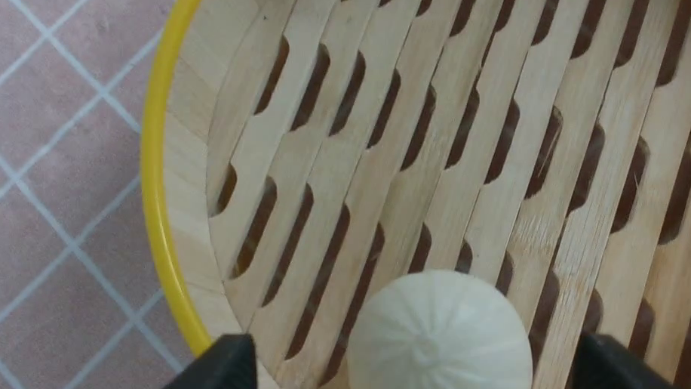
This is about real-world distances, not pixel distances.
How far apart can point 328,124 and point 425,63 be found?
0.041 meters

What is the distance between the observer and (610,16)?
0.233 m

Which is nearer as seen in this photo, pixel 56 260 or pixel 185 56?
pixel 185 56

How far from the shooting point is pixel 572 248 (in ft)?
0.707

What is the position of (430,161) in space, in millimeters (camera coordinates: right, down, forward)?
(29, -11, 234)

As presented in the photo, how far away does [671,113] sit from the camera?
0.220 m

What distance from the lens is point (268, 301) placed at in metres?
0.232

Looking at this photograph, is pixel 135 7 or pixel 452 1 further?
pixel 135 7

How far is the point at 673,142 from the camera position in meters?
0.217

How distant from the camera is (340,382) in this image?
0.700 ft

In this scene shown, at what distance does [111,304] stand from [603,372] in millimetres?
209

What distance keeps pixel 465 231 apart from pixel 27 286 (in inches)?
6.70

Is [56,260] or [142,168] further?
[56,260]

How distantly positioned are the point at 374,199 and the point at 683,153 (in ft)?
0.339

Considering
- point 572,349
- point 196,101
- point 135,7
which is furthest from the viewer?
point 135,7

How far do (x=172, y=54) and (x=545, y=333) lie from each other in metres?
0.146

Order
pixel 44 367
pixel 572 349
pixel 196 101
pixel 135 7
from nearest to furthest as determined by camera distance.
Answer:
pixel 572 349
pixel 196 101
pixel 44 367
pixel 135 7

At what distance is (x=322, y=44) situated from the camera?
0.252 meters

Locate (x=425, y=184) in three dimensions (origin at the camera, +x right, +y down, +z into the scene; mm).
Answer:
(28, -3, 232)

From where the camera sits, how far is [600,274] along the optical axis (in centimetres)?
21.2

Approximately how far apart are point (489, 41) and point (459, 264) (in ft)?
0.269

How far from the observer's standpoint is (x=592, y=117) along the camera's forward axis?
226 millimetres

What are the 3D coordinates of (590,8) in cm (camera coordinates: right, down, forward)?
(8.6, -6.5, 23.6)
